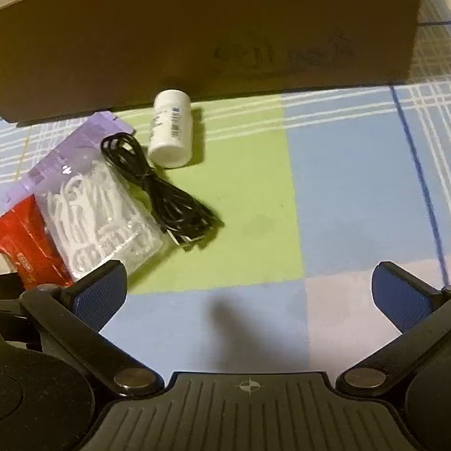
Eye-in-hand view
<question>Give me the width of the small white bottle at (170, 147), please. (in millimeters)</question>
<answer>about 26 millimeters</answer>
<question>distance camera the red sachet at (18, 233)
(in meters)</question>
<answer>about 0.212 meters</answer>
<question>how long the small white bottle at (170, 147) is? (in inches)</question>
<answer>about 2.1 inches</answer>
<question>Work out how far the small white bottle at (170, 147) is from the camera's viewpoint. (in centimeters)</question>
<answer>about 23.4 centimeters</answer>
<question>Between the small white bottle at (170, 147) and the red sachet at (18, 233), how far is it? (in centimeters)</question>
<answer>about 11.2 centimeters</answer>
